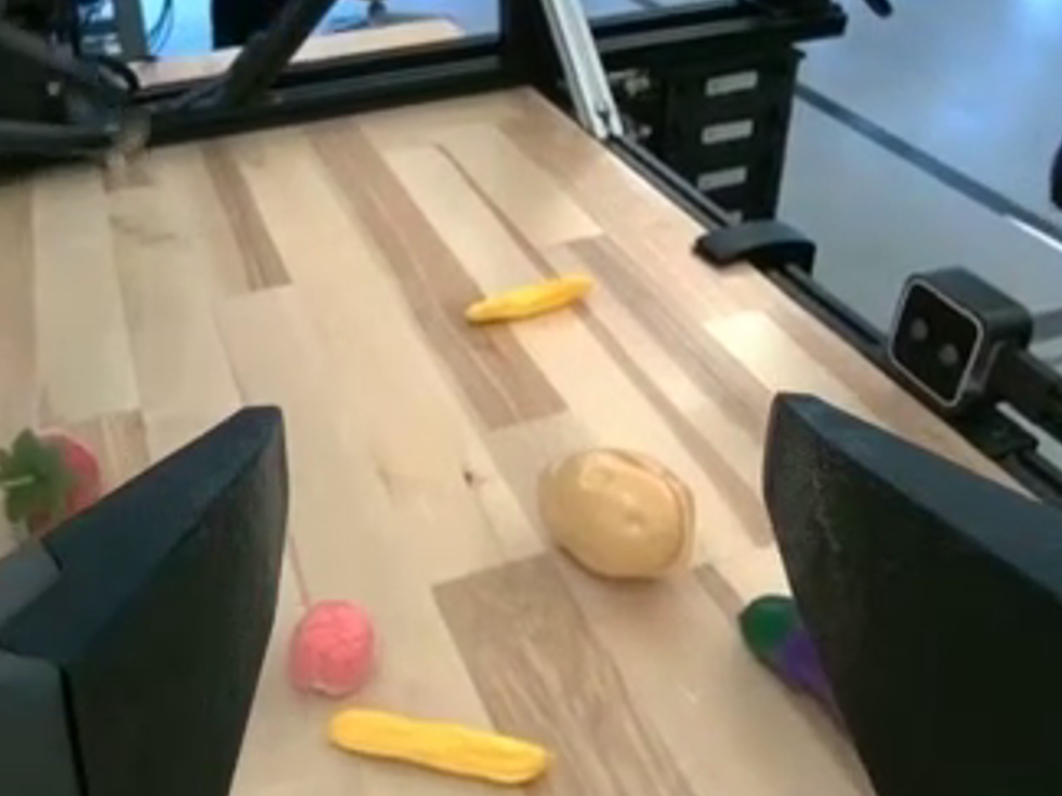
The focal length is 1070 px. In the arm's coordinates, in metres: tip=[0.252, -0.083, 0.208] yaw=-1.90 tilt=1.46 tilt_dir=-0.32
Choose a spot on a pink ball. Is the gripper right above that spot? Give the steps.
Pink ball: pixel (335, 633)
Spot straight below the gripper: below the image
Offset right in the image ≈ -0.046 m
Offset up in the image ≈ 0.162 m
Image right, in the arm's axes = (cos(yaw), sin(yaw)) = (cos(-1.90), sin(-1.90)) = (-0.323, -0.946)
Image up, in the arm's axes = (-sin(yaw), cos(yaw)) = (0.946, -0.323)
Move = offset right × image right + offset up × image up = -0.046 × (-0.323, -0.946) + 0.162 × (0.946, -0.323) = (0.168, -0.009) m
Target = tip + move = (0.252, -0.083) + (0.168, -0.009) = (0.420, -0.092) m
Distance to move = √(0.168² + (-0.009)²) = 0.168 m
Lined up (within 0.02 m)? 0.168 ≥ 0.02, so no
